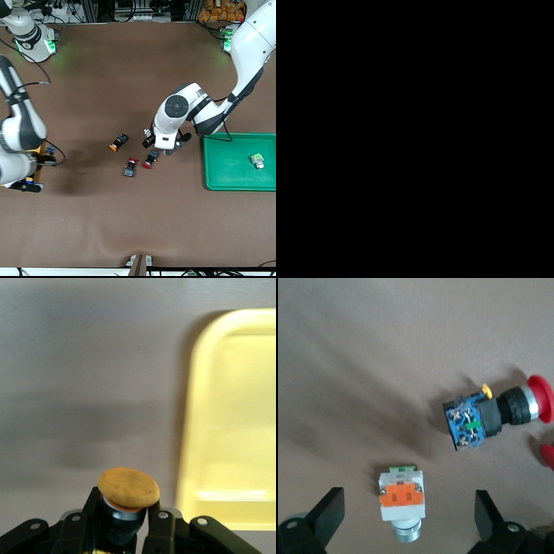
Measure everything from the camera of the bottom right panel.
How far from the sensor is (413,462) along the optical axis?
0.199 m

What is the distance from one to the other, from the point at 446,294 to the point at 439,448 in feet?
0.397

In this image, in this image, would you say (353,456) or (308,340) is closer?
(308,340)

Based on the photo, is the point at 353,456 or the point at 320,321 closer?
the point at 320,321

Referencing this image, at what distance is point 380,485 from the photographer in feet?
0.588

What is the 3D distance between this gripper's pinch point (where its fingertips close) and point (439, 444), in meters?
0.055

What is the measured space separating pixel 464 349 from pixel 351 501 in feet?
0.553

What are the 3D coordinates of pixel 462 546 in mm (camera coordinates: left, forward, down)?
(-48, 227, 135)

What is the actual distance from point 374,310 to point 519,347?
114mm

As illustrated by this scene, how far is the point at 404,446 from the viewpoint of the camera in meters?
0.194

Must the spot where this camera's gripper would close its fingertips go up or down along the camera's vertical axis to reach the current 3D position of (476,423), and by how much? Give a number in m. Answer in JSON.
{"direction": "up", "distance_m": 0.059}

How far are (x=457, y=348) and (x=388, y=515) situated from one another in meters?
0.142

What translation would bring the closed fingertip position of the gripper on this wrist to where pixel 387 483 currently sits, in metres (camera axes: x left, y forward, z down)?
(0.018, 0.013, -0.011)

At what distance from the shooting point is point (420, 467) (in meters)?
0.200

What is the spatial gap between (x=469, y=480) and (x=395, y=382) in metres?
0.112

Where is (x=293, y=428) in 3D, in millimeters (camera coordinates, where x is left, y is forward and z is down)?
(103, 189, 10)

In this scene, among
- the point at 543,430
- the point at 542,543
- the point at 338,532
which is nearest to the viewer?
the point at 542,543

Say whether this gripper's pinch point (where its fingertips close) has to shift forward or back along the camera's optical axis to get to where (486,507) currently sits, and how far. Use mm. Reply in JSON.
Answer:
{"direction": "back", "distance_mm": 40}

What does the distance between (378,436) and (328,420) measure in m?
0.043

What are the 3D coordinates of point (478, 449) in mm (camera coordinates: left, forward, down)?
(-56, 196, 29)

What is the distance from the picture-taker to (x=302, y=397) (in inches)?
7.16

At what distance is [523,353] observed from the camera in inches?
6.79

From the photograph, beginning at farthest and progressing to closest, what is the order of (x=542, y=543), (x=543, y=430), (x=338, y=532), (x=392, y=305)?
(x=338, y=532), (x=543, y=430), (x=392, y=305), (x=542, y=543)

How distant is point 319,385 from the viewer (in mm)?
179

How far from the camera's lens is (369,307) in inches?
6.42

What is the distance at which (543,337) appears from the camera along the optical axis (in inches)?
6.65
